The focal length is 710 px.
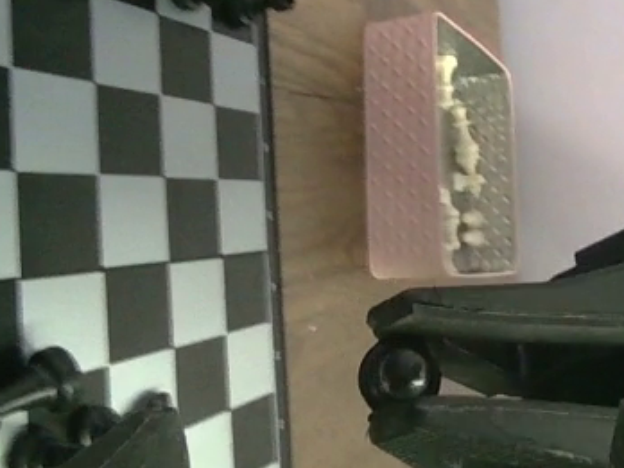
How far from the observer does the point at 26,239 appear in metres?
0.224

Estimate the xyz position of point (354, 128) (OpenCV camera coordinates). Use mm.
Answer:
(27, -67, 440)

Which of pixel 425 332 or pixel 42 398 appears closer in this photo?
pixel 425 332

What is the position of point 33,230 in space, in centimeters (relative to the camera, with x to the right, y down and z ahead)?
(-8.5, -0.1, 22.6)

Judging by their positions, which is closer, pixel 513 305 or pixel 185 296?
pixel 513 305

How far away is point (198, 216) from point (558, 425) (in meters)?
0.195

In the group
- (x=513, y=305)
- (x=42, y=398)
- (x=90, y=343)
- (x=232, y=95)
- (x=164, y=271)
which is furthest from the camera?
(x=232, y=95)

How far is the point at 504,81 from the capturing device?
0.575 metres

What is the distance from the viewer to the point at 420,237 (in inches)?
16.83

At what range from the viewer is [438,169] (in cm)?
42.2

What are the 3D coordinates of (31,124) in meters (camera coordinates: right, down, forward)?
(-0.086, -0.034, 0.226)

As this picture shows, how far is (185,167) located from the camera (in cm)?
28.5

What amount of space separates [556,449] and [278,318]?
224 mm

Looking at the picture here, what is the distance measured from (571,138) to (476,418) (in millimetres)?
691

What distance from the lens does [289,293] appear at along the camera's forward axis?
374 mm

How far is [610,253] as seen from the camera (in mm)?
189

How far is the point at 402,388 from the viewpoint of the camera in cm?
12.1

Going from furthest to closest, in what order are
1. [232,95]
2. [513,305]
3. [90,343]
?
[232,95]
[90,343]
[513,305]

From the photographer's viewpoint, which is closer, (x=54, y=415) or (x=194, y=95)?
(x=54, y=415)

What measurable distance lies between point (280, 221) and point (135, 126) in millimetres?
122

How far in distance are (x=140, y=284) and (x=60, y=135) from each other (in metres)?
0.060

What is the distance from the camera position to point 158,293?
271 mm
